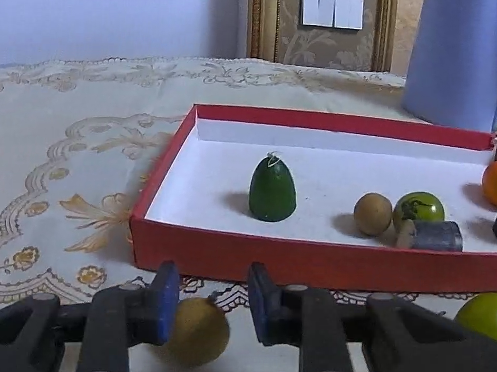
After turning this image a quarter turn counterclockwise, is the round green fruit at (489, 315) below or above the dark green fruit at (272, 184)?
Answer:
above
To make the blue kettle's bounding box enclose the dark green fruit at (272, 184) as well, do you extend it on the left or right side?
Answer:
left
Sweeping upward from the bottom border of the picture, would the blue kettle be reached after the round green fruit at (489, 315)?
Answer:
yes
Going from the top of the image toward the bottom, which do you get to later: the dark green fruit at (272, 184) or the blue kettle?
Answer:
the dark green fruit
